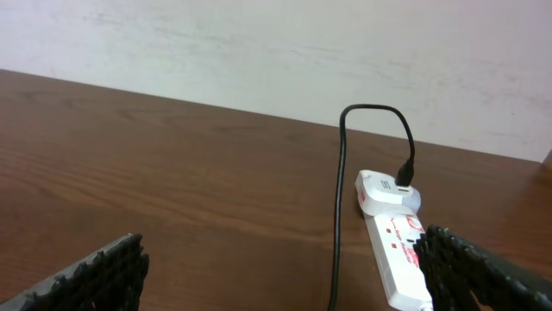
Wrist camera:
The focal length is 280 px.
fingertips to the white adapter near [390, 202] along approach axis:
20.4 cm.
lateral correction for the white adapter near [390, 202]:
Right.
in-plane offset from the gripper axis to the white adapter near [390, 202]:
13.6 cm right, 11.7 cm down.
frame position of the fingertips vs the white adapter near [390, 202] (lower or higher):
Lower.
